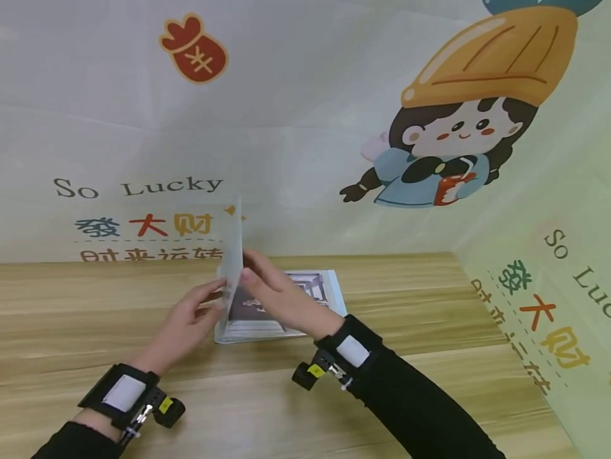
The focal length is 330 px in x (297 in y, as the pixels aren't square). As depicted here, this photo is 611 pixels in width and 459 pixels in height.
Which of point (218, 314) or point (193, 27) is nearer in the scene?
point (193, 27)

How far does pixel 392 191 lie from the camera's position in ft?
1.809

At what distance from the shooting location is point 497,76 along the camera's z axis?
392 millimetres

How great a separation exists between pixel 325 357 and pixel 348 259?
0.356 meters

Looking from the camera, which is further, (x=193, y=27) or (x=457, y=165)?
(x=457, y=165)

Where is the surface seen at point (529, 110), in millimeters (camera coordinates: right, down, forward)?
(315, -187, 464)

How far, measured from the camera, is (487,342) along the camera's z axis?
2.002 feet

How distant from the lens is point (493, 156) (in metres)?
0.533

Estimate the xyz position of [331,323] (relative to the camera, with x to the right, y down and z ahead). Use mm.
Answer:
(28, 115, 362)

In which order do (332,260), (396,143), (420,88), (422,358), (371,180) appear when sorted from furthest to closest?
(332,260)
(422,358)
(371,180)
(396,143)
(420,88)

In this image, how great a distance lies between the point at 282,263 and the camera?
673mm

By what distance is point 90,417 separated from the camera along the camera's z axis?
326 millimetres

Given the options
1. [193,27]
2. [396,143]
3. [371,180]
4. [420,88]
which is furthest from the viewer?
[371,180]

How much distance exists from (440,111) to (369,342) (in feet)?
1.075

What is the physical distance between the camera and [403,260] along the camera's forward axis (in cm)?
73.0

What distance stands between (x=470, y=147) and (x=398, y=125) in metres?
0.142

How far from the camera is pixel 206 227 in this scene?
567mm

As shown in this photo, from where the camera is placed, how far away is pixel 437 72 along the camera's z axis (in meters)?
0.384

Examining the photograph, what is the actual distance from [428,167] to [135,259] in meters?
0.548

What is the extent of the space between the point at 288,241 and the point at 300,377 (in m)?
0.308

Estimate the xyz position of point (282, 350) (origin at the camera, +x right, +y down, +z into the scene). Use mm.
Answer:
(-38, 226, 555)

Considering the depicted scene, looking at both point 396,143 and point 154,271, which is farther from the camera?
point 154,271

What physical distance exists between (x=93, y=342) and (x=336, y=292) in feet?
1.332
